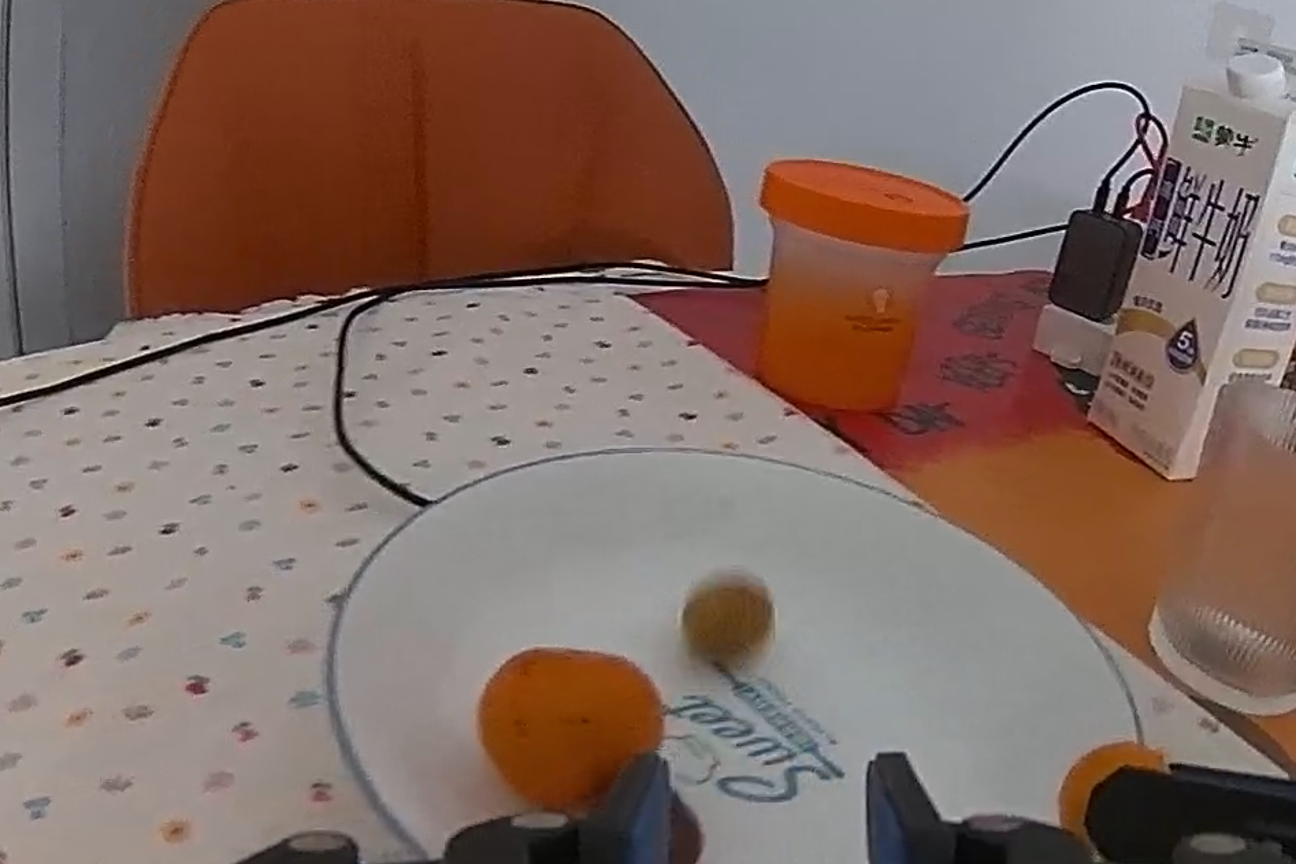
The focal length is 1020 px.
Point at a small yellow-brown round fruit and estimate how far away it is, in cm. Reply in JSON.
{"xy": [728, 616], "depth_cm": 29.4}
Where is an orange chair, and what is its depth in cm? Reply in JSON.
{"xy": [416, 143], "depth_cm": 71.1}
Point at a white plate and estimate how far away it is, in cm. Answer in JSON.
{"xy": [920, 581], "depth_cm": 32.4}
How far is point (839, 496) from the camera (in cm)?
34.1
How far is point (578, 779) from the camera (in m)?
0.223
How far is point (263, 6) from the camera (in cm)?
59.2
